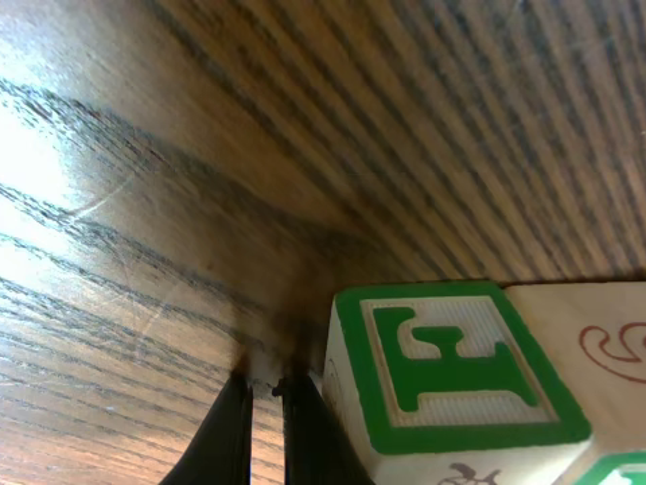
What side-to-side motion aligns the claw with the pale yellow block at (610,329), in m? right 0.060m
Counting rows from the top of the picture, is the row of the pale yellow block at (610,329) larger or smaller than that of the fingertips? smaller
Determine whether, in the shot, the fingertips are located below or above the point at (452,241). below
